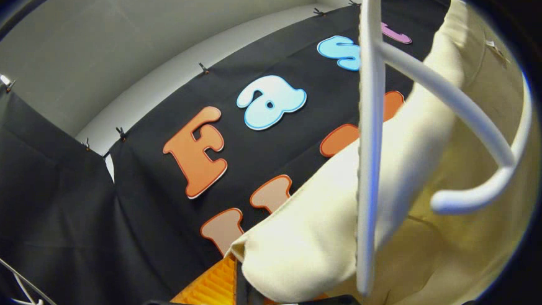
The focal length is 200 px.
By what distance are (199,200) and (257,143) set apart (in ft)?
0.925

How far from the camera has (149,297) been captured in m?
0.384

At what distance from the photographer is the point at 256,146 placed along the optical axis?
611 mm

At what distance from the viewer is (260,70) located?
2.520ft

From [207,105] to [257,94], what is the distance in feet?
0.737

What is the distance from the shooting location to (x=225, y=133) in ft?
2.221

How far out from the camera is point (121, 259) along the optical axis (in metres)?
0.466

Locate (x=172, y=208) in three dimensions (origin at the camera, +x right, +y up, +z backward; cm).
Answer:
(-34.5, -22.6, -61.4)

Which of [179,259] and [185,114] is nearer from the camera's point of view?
[179,259]

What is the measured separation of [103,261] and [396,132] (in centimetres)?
81.7

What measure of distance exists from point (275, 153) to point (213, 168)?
0.212 m

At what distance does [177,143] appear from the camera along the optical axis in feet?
2.417

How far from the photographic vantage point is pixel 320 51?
0.711 metres

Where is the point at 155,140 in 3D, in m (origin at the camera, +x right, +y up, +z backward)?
(-0.519, 0.065, -0.790)

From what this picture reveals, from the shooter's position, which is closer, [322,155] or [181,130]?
[322,155]

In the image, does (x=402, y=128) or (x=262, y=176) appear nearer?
(x=402, y=128)

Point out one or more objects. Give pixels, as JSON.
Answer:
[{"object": "cream garment", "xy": [318, 243]}]

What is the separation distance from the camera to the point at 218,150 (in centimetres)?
65.5
